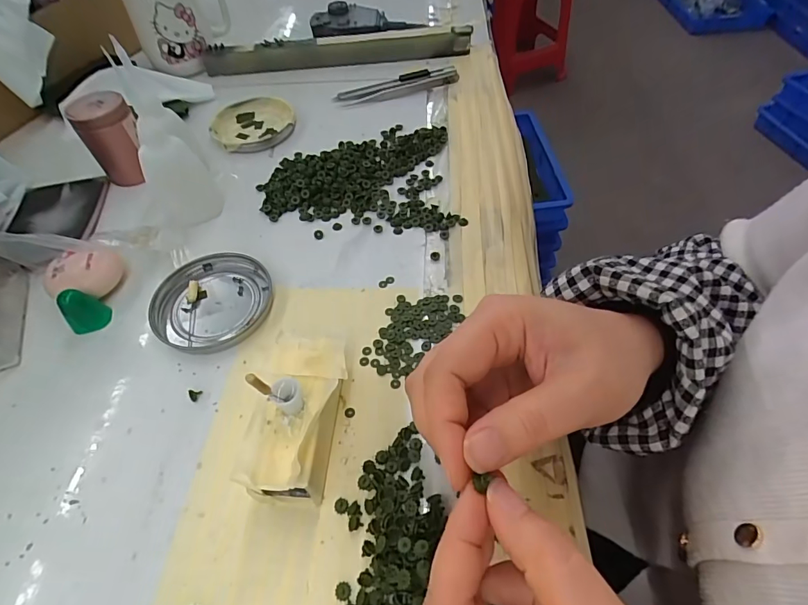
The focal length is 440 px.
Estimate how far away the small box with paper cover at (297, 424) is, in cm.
23.1
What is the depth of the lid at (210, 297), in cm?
30.2
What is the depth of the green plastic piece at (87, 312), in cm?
29.4
